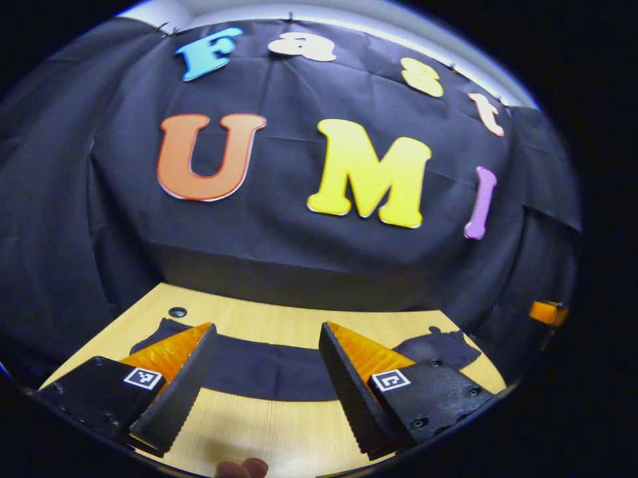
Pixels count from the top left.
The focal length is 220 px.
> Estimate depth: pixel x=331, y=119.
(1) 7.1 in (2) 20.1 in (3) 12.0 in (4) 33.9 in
2
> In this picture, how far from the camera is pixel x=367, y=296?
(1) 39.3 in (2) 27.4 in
2
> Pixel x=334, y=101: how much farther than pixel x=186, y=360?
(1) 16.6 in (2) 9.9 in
1
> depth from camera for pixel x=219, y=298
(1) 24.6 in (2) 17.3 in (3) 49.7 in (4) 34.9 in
1
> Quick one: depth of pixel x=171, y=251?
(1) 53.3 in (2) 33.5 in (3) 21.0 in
3
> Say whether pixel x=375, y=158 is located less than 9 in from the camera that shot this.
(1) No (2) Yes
1
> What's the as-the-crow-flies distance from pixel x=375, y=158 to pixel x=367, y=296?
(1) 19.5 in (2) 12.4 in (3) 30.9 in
1
